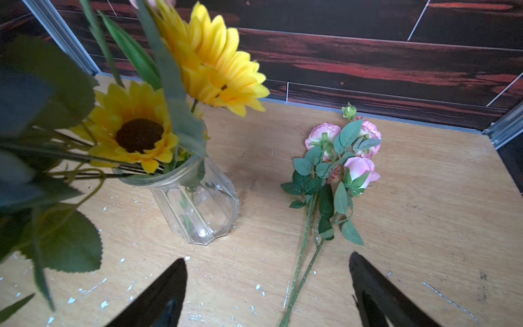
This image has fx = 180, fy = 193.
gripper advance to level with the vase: 0.123 m.
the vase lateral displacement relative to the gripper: 0.089 m left.
